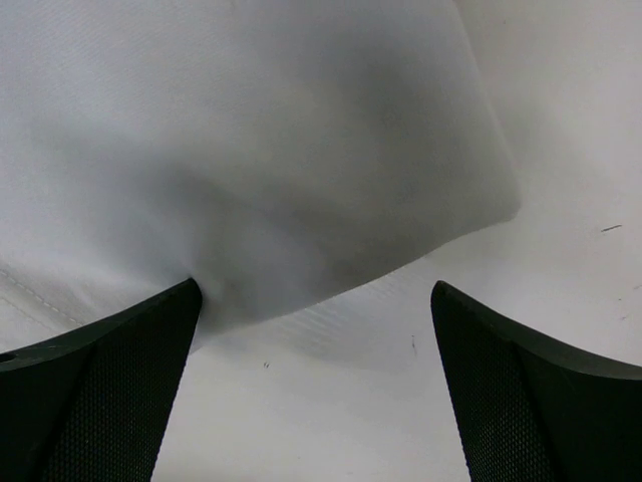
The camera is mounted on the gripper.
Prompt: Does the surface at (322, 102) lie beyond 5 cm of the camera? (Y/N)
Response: Y

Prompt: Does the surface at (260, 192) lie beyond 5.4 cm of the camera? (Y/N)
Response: Y

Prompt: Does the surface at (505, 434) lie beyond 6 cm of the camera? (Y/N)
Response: Y

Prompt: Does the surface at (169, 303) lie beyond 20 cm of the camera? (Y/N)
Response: N

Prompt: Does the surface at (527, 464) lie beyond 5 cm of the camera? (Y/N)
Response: Y

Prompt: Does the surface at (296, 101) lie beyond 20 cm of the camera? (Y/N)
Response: N

